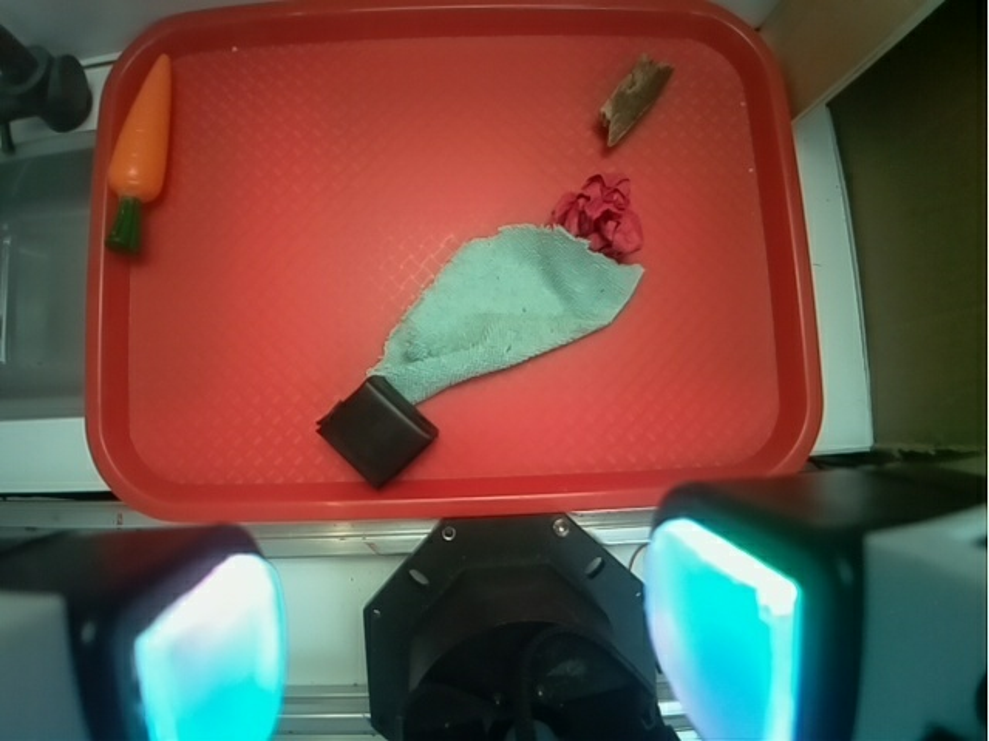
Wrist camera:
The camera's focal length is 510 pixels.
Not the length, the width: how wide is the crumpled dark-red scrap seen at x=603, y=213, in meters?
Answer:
Close to 0.045m.
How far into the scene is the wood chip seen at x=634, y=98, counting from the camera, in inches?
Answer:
The camera is 11.4in from the wood chip seen at x=634, y=98.
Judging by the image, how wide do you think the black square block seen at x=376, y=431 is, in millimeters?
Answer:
That'd be about 50mm.
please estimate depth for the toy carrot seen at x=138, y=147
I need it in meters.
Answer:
0.282m from the camera.
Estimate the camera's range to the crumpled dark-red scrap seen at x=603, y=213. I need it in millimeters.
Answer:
It's roughly 270mm from the lens.
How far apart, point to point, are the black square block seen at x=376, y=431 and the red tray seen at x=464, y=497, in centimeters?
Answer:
Straight line: 6.0cm.
